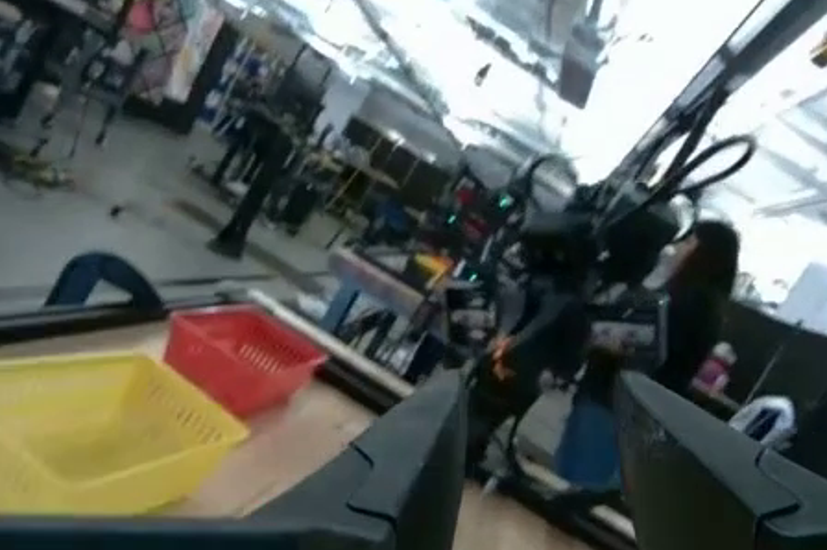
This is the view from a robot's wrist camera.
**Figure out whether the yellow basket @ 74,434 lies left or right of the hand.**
left

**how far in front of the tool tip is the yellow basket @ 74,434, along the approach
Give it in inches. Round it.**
10 inches

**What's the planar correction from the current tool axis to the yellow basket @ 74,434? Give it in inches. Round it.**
left by 12 inches, down by 7 inches

